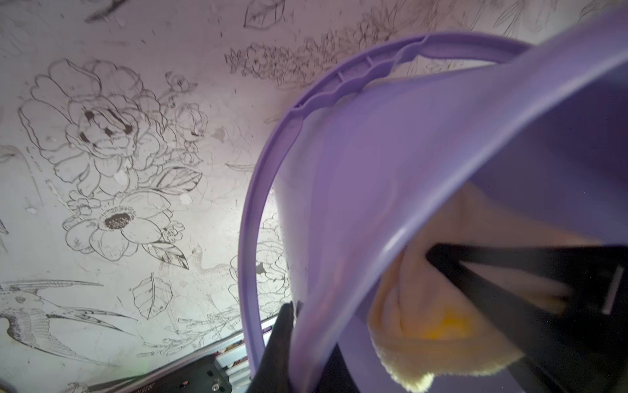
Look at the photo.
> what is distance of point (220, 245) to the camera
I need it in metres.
0.251 metres
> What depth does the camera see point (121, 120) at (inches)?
7.6 inches
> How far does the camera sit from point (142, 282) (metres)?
0.244 metres
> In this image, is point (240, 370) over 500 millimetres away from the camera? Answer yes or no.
no
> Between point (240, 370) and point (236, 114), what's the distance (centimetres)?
32.6 centimetres
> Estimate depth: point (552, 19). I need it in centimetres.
25.7 centimetres
